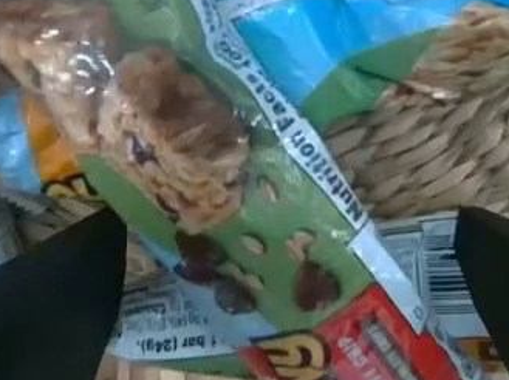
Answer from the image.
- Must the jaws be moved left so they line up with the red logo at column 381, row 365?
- No.
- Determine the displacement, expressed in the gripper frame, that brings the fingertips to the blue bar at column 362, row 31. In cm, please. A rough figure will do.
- It's 1 cm right, 5 cm up and 1 cm back.
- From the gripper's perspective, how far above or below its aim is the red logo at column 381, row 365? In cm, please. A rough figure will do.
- Go 1 cm down.
